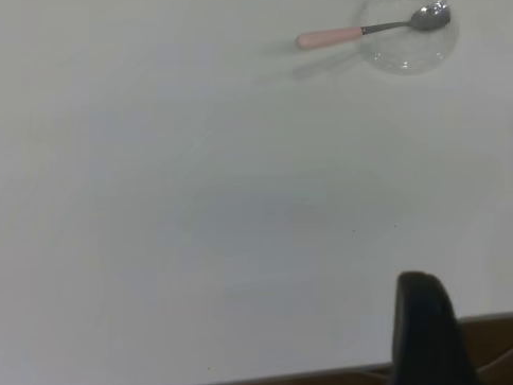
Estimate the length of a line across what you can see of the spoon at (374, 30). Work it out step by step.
True size ~ 13.4 cm
Edges: (300, 48), (450, 12)
Apparent size = sqrt((450 - 300)**2 + (48 - 12)**2) = 154 px
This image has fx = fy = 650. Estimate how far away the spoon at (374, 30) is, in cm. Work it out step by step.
Distance = focal length * true size / apparent size = 650 * 13.4 / 154 = 56.6 cm
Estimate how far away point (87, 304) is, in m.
0.466
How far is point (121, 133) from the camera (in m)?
0.525
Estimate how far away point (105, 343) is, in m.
0.454
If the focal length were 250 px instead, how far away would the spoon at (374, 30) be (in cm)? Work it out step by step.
Distance = focal length * true size / apparent size = 250 * 13.4 / 154 = 21.8 cm
